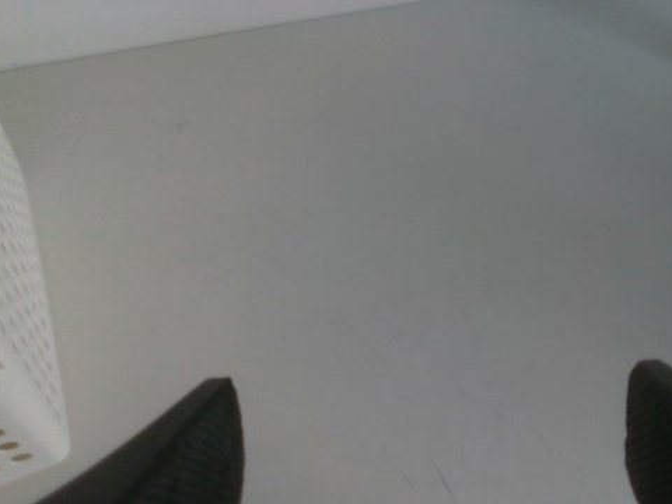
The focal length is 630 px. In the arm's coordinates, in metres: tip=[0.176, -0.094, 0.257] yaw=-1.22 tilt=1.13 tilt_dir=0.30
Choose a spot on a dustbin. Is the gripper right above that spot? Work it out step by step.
Dustbin: at (6, 322)
Spot straight below the gripper: below the picture
Offset right in the picture: about -0.185 m
Offset up in the picture: about 0.122 m
Picture right, in the arm's axes = (cos(yaw), sin(yaw)) = (cos(-1.22), sin(-1.22)) = (0.344, -0.939)
Picture up, in the arm's axes = (-sin(yaw), cos(yaw)) = (0.939, 0.344)
Move = offset right * picture right + offset up * picture up = -0.185 * (0.344, -0.939) + 0.122 * (0.939, 0.344) = (0.051, 0.216) m
New position = tip + move = (0.176, -0.094) + (0.051, 0.216) = (0.227, 0.122) m
Distance to move = sqrt(0.051^2 + 0.216^2) = 0.222 m
Lined up (within 0.02 m)? 0.222 >= 0.02, so no
